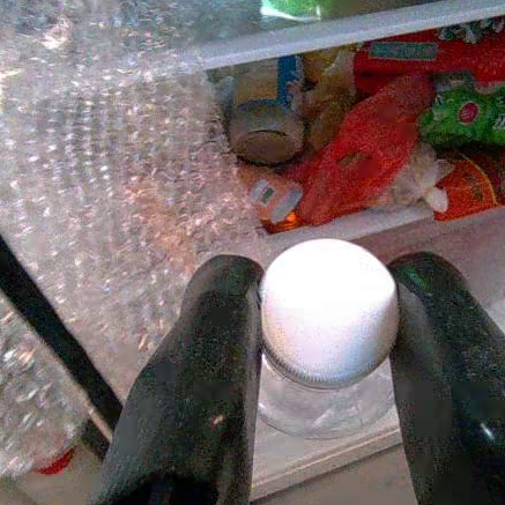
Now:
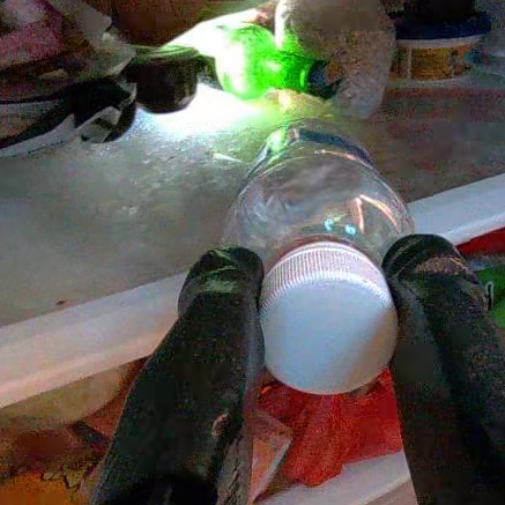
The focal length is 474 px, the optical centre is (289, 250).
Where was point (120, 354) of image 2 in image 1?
[212, 68]
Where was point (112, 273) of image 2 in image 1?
[202, 44]
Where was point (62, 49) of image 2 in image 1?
out of view
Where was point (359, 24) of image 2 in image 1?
out of view
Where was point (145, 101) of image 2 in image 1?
out of view
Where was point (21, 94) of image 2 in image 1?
out of view
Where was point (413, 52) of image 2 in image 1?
out of view
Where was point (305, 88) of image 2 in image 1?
out of view
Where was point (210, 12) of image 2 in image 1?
out of view
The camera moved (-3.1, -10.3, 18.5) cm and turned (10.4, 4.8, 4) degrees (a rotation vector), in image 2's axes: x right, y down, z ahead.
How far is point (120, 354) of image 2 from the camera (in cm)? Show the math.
Match in image 1: (212, 68)
Lens distortion: small
With the camera's turn undone = (212, 68) rotated by (-10.4, -4.8, -4) degrees = (166, 166)
Parallax in y = 166 - 354 = -188 px
Pixels from centre = 166 - 250 = -84 px
Depth = (focal length * move down - pixels from centre * move ahead) / parallax = (474 * (-10.3) - (-84) * 18.5) / (-188) = (-4882.2 - (-1554)) / (-188) = -3328.2 / (-188) = 17.7 cm
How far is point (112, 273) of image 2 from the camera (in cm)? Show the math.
Match in image 1: (202, 44)
Lens distortion: small
With the camera's turn undone = (202, 44) rotated by (-10.4, -4.8, -4) degrees = (156, 144)
Parallax in y = 144 - 273 = -129 px
Pixels from centre = 144 - 250 = -106 px
Depth = (focal length * move down - pixels from centre * move ahead) / parallax = (474 * (-10.3) - (-106) * 18.5) / (-129) = (-4882.2 - (-1961)) / (-129) = -2921.2 / (-129) = 22.6 cm
